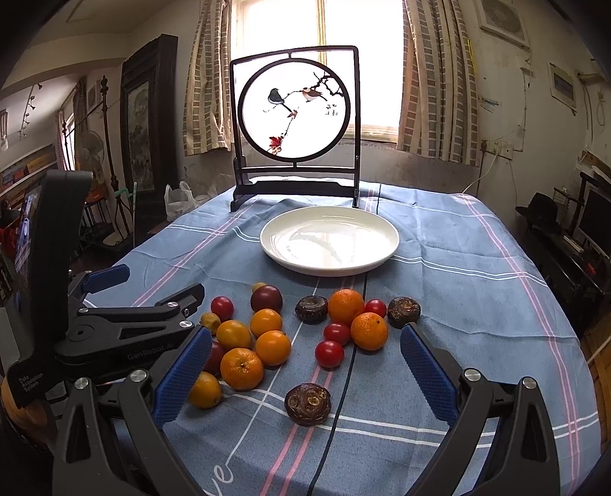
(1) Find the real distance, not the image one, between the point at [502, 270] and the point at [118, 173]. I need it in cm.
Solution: 249.3 cm
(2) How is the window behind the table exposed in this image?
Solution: The window is overexposed and appears almost entirely white.
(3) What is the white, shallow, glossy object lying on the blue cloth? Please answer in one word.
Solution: Plate
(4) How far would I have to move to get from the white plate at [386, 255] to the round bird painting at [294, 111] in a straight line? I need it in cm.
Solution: 44.9 cm
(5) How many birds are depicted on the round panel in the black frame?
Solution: Two birds are depicted on the round panel.
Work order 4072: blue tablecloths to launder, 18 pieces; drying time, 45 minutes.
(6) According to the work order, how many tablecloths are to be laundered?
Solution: 18 pieces
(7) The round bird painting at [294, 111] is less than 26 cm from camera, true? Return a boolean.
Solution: False
